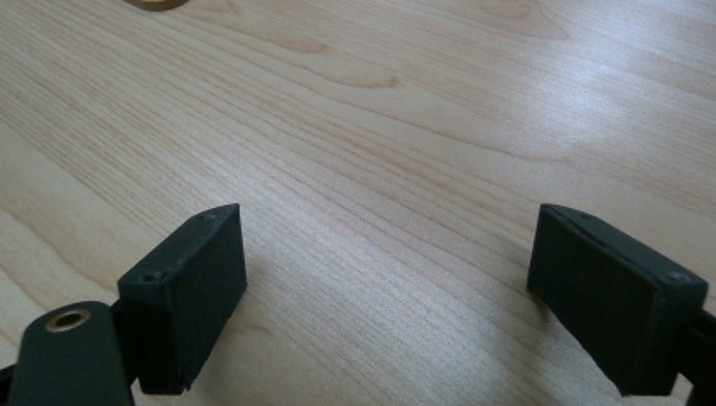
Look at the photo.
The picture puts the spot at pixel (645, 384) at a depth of 0.062 meters.
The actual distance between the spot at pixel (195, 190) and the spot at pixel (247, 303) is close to 0.041 meters.
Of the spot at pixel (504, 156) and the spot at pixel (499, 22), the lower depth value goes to the spot at pixel (504, 156).
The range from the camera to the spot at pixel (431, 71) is 0.141 meters.
